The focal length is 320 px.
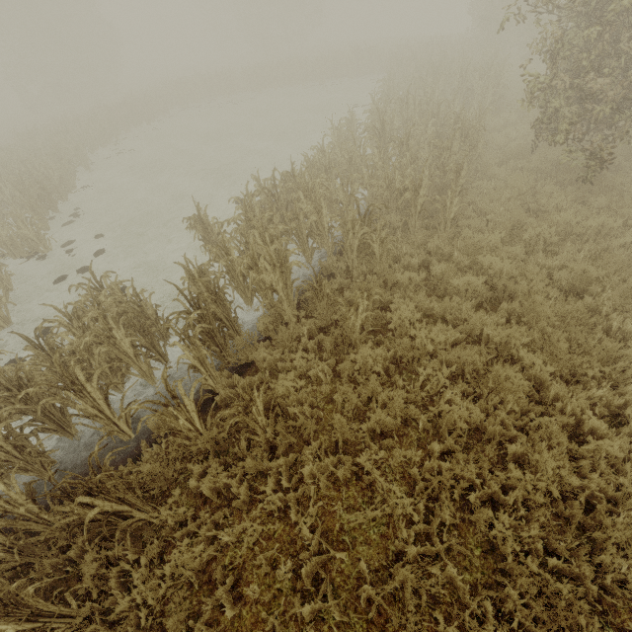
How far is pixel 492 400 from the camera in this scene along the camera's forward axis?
14.9 feet

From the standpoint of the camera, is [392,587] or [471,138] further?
[471,138]

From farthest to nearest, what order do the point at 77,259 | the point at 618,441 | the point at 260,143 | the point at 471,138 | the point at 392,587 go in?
the point at 260,143 > the point at 77,259 > the point at 471,138 > the point at 618,441 > the point at 392,587

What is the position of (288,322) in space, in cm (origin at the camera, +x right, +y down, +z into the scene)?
(-58, 14, 670)

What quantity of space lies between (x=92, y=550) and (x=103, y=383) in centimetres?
336

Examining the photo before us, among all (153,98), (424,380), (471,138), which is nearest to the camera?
(424,380)

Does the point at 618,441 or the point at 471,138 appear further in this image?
the point at 471,138

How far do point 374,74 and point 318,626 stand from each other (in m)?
32.4

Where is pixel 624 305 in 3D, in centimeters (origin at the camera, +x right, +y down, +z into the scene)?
(521, -18, 534)

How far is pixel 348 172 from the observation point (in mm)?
10438

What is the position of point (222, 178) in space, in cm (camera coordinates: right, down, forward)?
(-450, -664, 1523)

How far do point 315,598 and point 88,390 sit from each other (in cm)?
402

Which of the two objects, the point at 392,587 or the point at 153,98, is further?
the point at 153,98

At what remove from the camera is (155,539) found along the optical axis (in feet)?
13.1

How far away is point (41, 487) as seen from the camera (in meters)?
4.98

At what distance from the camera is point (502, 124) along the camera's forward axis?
11.5 meters

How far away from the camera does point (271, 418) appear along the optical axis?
4.51 metres

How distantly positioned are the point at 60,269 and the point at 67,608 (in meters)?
10.5

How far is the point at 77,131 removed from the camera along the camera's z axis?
21.4 m

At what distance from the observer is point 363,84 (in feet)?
80.3

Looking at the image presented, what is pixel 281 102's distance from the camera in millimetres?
24688

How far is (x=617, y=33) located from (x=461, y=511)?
10.5 meters

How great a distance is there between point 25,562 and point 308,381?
4.41 m
